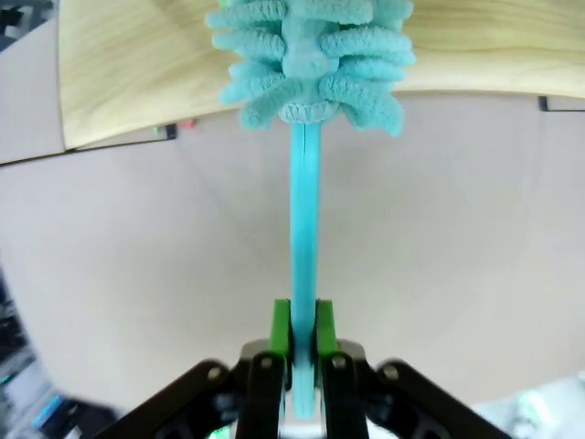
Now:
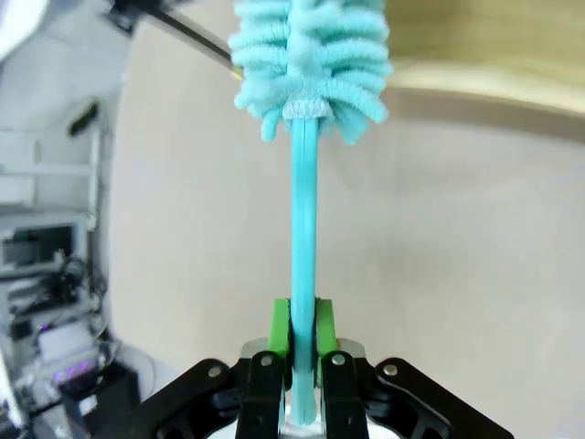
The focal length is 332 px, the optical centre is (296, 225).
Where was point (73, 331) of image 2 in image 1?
[32, 372]
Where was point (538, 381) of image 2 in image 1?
[467, 354]
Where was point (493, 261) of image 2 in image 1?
[382, 253]
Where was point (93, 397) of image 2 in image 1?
[76, 428]
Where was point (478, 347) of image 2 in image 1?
[388, 338]
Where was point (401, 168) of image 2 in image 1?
[254, 176]
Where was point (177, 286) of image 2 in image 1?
[84, 336]
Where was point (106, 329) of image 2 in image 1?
hidden
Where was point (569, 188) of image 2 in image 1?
[463, 154]
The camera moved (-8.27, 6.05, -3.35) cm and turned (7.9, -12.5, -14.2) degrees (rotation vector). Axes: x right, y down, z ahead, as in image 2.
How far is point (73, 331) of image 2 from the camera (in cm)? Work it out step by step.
Same point in image 1: (32, 372)
Lens distortion: too large to triangulate
Depth ≈ 169.0 cm
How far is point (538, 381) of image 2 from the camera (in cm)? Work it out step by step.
Same point in image 1: (467, 354)
Lens distortion: too large to triangulate
Depth ≈ 31.3 cm
